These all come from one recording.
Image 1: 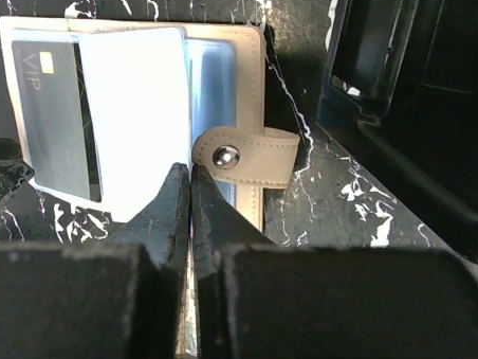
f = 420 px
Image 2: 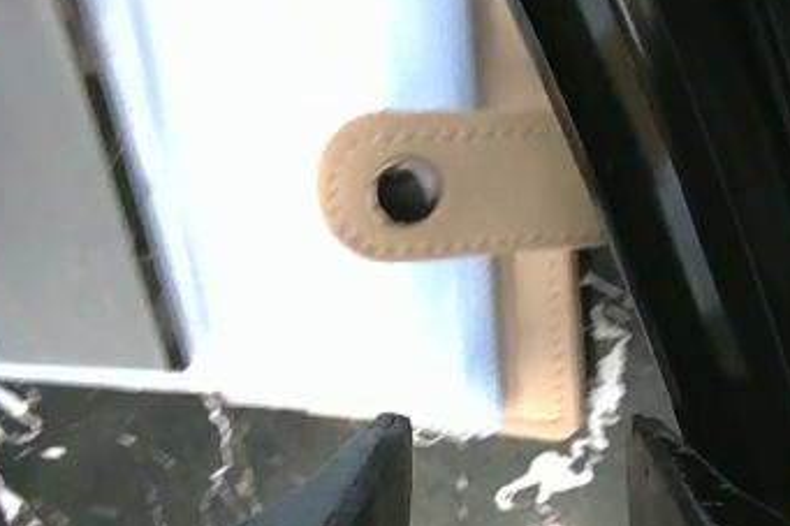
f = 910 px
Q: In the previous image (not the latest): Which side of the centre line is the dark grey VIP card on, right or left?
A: Left
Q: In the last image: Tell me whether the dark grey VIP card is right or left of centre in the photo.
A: Left
